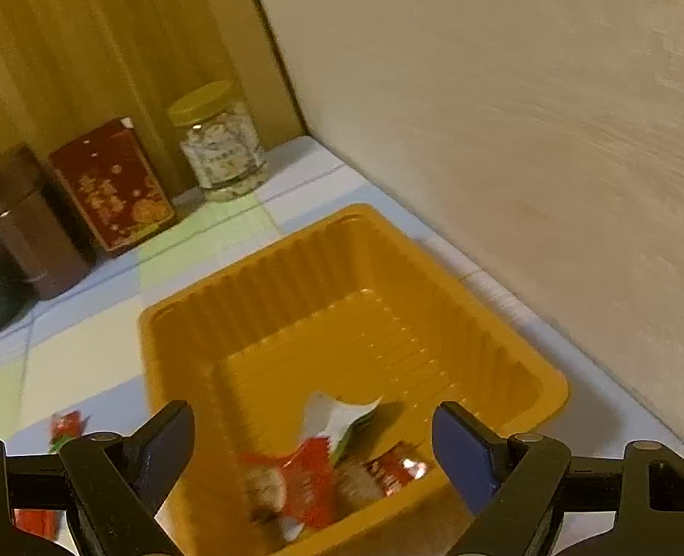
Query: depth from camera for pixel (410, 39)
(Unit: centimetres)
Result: Looks like 36.7 centimetres.
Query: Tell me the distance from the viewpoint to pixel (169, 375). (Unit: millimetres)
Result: Around 371 millimetres.
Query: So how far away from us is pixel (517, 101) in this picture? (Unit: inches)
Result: Maybe 11.4 inches.
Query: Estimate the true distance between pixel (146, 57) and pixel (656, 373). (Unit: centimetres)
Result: It's about 68.5 centimetres.
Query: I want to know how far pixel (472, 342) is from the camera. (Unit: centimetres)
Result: 31.8 centimetres or so.
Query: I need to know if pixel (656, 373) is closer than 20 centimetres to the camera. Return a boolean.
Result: False
